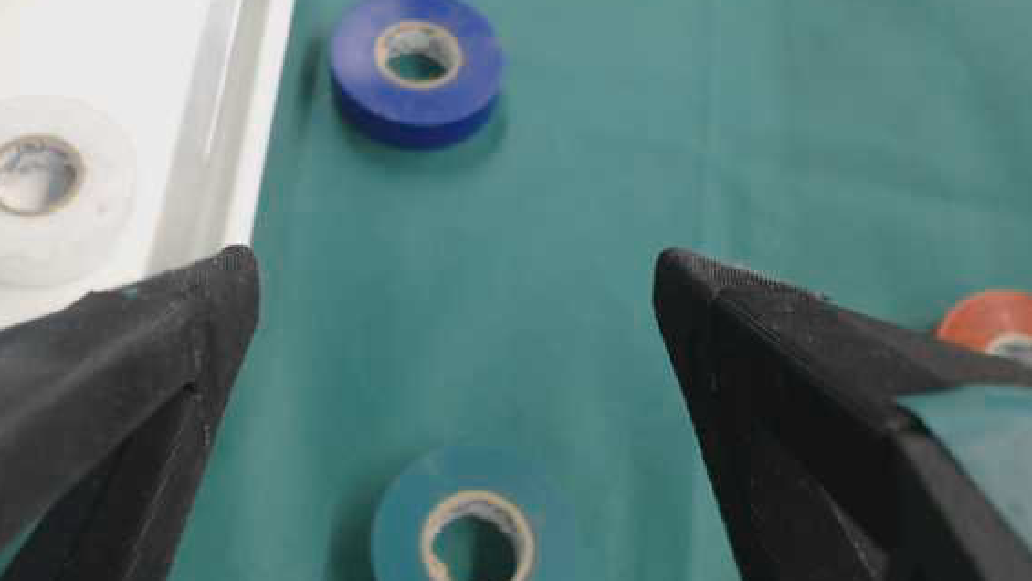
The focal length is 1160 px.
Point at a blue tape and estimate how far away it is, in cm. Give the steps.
Position in the image: (424, 114)
Endpoints: (333, 68), (501, 68)
Size in the image = 501 - 333 = 168 px
Actual size ≈ 7.2 cm
Depth = focal length * actual size / size in the image = 1160 * 7.2 / 168 = 49.7 cm
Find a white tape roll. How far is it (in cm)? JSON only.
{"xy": [30, 185], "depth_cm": 45.5}
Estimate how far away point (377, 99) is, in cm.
48.1
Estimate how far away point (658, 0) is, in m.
0.55
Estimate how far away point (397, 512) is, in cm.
39.4
